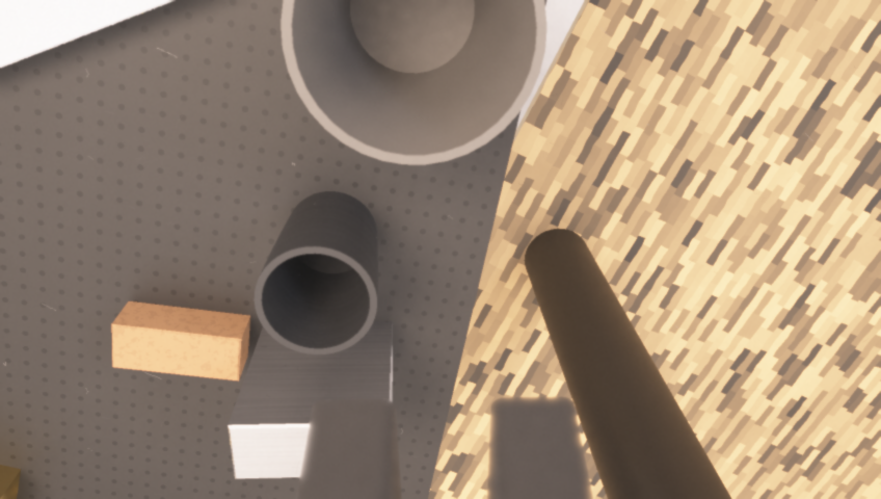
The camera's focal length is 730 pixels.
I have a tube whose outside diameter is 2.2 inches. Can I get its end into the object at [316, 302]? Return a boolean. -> False
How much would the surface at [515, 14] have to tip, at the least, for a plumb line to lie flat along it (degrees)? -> 9
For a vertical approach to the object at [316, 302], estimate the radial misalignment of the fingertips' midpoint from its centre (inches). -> 2.9
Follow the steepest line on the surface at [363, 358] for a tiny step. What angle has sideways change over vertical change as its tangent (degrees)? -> 0
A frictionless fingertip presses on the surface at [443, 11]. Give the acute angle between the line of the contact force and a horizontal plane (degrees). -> 90
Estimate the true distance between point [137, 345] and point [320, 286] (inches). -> 3.3
